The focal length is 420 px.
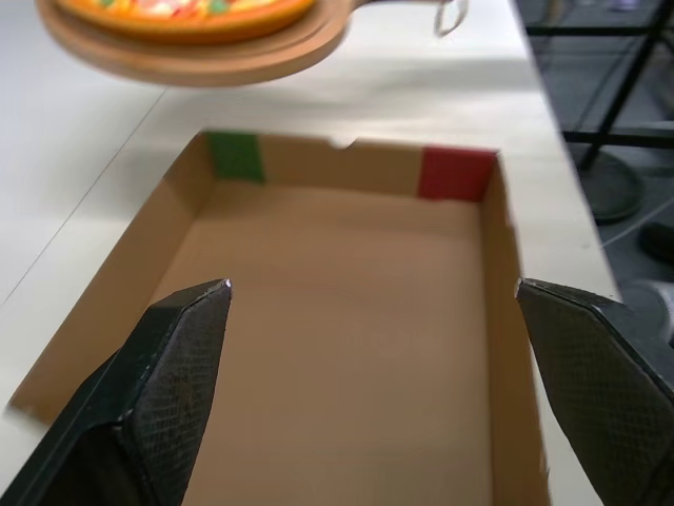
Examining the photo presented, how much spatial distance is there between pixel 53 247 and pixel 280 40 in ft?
0.75

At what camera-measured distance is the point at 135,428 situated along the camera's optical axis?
0.184 ft

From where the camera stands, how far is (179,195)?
0.29 meters

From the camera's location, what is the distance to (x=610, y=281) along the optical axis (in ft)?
0.87

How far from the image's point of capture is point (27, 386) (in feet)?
0.61

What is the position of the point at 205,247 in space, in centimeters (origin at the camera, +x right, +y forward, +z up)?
(-9.6, 29.2, 0.5)

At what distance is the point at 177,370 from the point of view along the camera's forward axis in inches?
2.69

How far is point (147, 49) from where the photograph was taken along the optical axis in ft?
0.72

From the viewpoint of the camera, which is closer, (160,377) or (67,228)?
(160,377)

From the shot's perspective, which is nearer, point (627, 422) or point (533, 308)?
point (627, 422)

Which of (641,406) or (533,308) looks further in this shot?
(533,308)

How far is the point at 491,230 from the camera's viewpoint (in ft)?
0.89

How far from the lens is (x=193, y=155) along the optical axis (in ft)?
0.99

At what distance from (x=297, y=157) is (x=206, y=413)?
9.85 inches

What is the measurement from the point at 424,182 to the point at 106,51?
8.43 inches

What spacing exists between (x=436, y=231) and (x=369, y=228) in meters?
0.05

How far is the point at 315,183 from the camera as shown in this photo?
32.5 centimetres

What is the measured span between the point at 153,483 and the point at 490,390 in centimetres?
19.4

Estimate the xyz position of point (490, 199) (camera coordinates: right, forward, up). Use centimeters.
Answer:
(10.3, 28.4, 3.8)

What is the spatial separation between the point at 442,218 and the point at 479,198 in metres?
0.03

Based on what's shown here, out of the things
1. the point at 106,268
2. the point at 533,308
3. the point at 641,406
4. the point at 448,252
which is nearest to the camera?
the point at 641,406

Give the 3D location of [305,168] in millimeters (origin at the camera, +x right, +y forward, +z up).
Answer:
(-27, 316, 66)

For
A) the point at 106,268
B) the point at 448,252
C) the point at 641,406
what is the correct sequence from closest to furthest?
the point at 641,406 → the point at 106,268 → the point at 448,252
